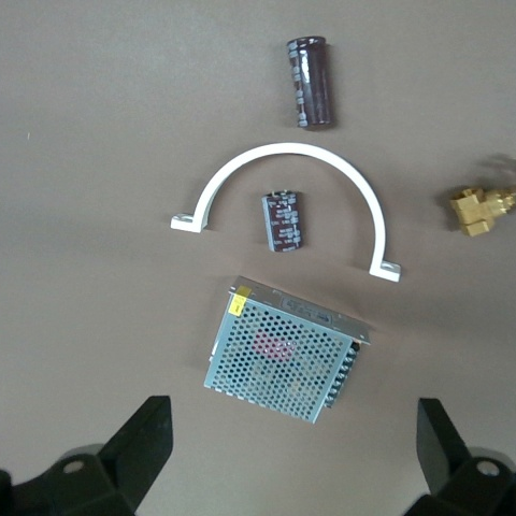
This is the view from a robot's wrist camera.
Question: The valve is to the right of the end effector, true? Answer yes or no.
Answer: yes

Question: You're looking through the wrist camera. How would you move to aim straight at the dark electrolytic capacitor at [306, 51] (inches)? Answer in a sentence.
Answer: Move the gripper 0.0 inches to the right and 8.0 inches up.

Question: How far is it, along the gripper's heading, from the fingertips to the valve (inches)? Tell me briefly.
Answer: About 7.0 inches along the axis.

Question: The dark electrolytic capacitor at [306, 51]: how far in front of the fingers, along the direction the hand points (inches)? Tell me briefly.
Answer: 6.1 inches along the approach axis.

